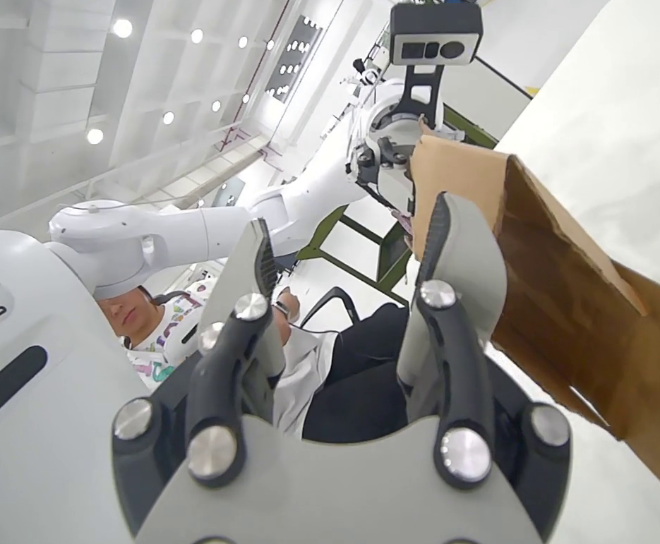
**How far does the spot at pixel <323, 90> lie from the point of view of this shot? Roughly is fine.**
It's about 5.78 meters away.

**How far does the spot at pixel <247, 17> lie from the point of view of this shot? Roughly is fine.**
It's about 5.34 meters away.

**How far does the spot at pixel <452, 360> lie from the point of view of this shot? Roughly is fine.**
It's about 0.07 meters away.

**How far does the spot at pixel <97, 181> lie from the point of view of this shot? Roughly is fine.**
It's about 5.27 meters away.

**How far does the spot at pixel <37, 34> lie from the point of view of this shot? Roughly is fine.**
It's about 3.57 meters away.

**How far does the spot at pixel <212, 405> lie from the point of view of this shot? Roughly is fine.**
It's about 0.07 meters away.

